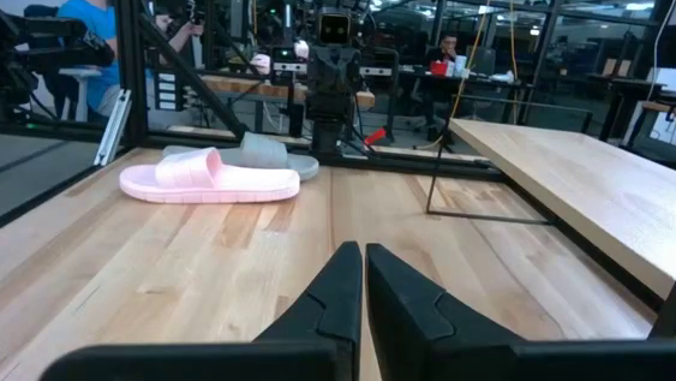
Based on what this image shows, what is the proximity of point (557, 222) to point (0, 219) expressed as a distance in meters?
0.761

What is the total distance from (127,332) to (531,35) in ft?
17.519

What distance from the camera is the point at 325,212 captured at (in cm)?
56.4

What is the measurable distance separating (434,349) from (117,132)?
2.410 ft

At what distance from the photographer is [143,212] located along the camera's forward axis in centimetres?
50.1

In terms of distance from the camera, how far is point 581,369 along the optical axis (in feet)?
0.121

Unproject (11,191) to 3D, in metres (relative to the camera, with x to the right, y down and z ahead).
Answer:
(-0.440, 0.002, 0.517)

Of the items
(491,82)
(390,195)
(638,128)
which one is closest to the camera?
(390,195)

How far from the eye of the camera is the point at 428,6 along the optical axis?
4.285m

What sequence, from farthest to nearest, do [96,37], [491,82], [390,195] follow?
[491,82] > [96,37] > [390,195]

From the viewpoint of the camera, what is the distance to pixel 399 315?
77 mm

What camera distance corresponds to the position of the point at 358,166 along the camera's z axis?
2.505 feet

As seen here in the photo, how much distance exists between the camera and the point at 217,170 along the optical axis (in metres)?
0.578

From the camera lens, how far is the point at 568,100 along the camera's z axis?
4.546 metres

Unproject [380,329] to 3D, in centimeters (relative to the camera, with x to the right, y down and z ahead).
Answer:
(1.0, 3.3, 9.2)

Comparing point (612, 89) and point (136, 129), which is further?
point (612, 89)

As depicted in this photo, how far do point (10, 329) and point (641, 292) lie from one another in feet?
2.056

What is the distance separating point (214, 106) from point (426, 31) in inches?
164.24

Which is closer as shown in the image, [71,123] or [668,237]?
[668,237]

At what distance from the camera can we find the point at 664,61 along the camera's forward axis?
3.353 metres

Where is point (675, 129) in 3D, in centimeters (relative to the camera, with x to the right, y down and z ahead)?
(265.7, -48.1, 308.1)

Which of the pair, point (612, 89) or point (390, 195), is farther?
point (612, 89)

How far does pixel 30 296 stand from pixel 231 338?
183 mm
